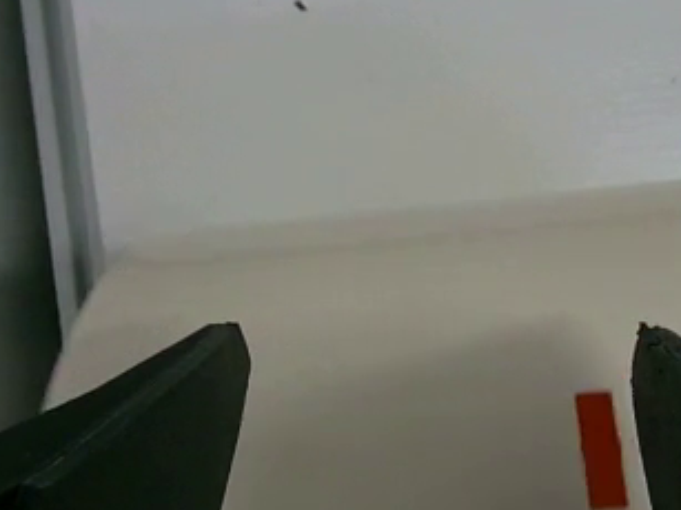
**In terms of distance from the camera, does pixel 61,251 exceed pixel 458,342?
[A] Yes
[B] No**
A

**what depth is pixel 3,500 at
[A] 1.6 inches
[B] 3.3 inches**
B

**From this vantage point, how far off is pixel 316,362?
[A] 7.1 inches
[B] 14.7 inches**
A

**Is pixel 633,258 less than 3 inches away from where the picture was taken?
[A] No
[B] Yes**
A

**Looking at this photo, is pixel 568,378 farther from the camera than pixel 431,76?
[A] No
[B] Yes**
A

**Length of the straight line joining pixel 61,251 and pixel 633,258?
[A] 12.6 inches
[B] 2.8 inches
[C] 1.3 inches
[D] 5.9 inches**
A

